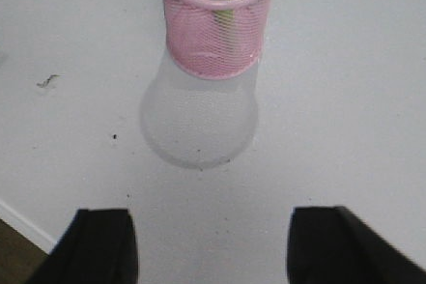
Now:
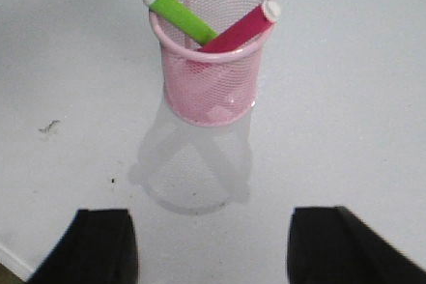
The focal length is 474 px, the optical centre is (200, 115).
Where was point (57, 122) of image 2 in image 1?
[56, 76]
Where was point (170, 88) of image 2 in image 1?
[173, 40]
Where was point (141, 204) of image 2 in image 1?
[144, 160]
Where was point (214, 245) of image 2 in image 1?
[219, 202]
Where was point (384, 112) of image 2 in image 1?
[397, 66]
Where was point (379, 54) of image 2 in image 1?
[393, 4]
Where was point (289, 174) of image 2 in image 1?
[296, 130]
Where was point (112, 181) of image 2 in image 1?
[114, 137]
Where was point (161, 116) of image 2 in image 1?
[164, 69]
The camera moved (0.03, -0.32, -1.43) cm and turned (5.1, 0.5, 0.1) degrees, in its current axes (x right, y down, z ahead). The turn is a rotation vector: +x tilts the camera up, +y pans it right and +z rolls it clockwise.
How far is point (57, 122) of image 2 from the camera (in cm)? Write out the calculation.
In image 1: (56, 76)
Lens distortion: small
Corrected for the turn = (56, 76) rotated by (-5.1, -0.5, -0.1) degrees = (52, 118)
Parallax in x = 52 - 57 = -5 px, too small to triangulate
Depth ≈ 40.4 cm
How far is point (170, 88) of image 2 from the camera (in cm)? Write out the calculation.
In image 1: (173, 40)
Lens distortion: small
Corrected for the turn = (173, 40) rotated by (-5.1, -0.5, -0.1) degrees = (169, 83)
Parallax in y = 83 - 88 = -5 px, too small to triangulate
Depth ≈ 38.0 cm
